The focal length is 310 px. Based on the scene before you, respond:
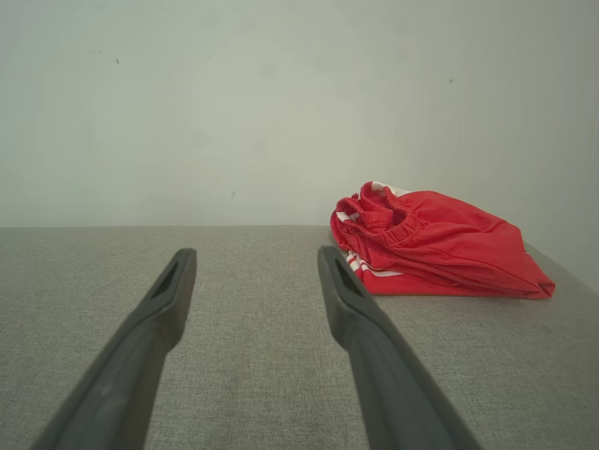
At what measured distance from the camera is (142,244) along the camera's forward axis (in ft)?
1.209

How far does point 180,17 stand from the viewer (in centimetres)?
45.2

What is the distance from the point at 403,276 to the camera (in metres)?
0.304

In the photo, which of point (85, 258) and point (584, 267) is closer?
point (85, 258)

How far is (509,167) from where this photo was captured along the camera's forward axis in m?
0.578

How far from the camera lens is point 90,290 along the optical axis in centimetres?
27.6

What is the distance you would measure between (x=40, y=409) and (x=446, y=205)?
392 mm

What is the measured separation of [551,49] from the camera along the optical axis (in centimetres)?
50.3

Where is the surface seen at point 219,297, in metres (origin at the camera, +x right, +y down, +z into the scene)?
(-0.074, 0.067, 0.280)

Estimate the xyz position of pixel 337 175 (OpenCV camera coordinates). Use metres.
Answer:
(0.068, -0.090, 0.568)

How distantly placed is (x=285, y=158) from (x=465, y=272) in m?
0.353

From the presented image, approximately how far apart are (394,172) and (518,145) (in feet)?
0.705

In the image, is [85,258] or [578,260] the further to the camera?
[578,260]

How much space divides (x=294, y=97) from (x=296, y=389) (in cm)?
44.2

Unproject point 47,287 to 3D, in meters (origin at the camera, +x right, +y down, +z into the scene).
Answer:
(-0.249, 0.062, 0.276)

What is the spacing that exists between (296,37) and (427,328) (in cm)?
44.5

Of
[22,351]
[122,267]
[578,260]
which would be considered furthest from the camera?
[578,260]

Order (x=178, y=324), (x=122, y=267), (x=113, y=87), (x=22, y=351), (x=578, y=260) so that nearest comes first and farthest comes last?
(x=178, y=324) < (x=22, y=351) < (x=122, y=267) < (x=113, y=87) < (x=578, y=260)

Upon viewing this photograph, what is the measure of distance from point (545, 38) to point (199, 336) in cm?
65.2

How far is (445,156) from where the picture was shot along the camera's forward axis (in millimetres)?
566

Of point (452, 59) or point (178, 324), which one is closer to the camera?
point (178, 324)

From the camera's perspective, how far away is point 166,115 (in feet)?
1.665

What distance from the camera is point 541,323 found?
11.07 inches
